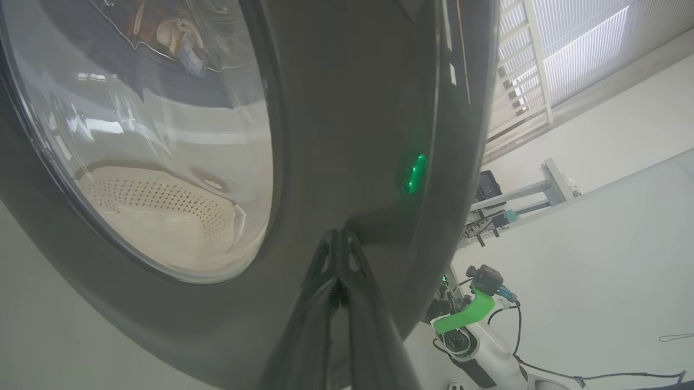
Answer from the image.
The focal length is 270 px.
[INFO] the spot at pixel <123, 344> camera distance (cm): 48.1
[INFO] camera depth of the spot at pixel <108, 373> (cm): 44.4
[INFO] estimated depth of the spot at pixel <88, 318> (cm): 46.3
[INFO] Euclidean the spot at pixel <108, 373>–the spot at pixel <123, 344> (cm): 5.1
